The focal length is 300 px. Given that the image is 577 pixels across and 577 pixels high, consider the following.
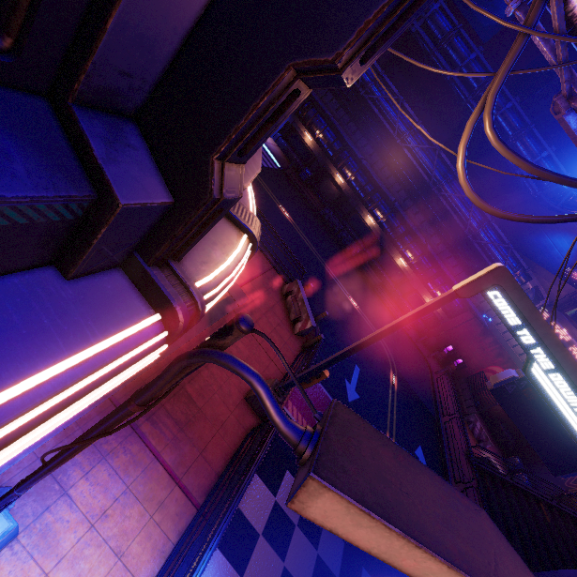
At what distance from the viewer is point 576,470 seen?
6.49 metres

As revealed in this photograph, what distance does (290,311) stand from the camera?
13.3m

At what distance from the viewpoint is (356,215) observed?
29.9 meters

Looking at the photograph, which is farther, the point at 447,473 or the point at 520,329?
the point at 447,473

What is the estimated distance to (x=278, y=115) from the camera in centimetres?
188

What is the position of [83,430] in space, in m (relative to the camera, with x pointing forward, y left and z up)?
(5.59, 3.77, -2.60)

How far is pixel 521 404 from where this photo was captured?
648cm

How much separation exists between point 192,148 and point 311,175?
2908 centimetres

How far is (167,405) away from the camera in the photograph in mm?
7015

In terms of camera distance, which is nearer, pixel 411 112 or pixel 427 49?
pixel 411 112

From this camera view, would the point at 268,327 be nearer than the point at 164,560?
No

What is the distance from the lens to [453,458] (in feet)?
60.5

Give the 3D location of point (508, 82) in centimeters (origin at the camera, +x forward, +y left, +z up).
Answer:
(3340, -2501, 2342)

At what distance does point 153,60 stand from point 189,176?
24.5 inches

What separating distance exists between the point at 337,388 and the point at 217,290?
37.6 ft

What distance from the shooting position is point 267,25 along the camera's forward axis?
1.51 m

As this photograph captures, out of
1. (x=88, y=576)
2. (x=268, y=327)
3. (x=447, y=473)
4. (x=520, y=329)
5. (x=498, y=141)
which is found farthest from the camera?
(x=447, y=473)

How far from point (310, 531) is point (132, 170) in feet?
32.3

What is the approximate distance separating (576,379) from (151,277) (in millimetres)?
7990

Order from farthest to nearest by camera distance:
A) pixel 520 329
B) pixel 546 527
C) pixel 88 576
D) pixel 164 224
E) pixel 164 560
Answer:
pixel 546 527, pixel 520 329, pixel 164 560, pixel 88 576, pixel 164 224

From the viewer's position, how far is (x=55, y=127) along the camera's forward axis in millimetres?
1582

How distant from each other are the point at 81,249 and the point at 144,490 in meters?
5.86

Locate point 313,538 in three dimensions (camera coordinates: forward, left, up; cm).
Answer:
(821, -69, -674)
